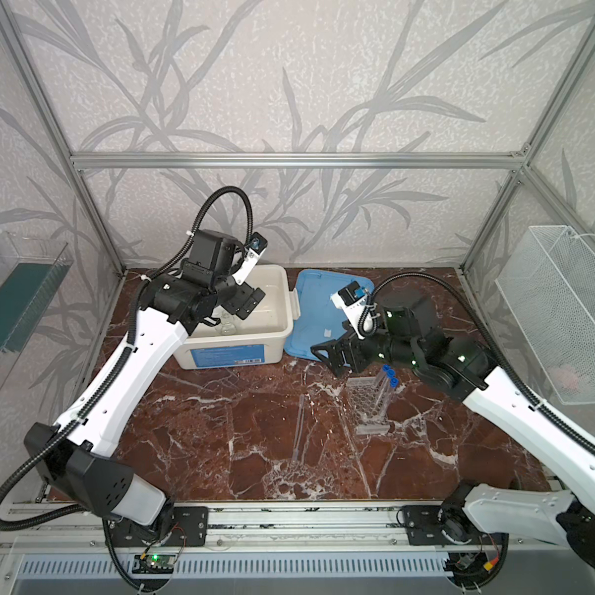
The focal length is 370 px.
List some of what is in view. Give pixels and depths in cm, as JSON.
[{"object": "clear plastic test tube rack", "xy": [371, 413], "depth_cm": 89.4}, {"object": "aluminium frame rail", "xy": [79, 161], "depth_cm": 95.5}]
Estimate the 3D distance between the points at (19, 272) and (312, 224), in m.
0.786
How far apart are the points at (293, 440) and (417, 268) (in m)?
0.720
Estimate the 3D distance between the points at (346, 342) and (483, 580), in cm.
54.9
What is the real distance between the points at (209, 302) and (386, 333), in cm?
29.0
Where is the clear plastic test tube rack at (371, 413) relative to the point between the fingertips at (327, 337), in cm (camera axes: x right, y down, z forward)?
13.3, 20.5, 18.1
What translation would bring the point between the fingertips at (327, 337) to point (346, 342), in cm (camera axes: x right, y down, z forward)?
1.8, -0.3, -10.5
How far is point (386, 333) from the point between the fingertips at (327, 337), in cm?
14.2
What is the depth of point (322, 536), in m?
0.746
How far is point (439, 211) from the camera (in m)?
1.125
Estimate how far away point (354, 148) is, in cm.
96.9
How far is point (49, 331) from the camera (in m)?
0.920
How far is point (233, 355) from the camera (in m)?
0.934
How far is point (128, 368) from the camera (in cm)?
44.8
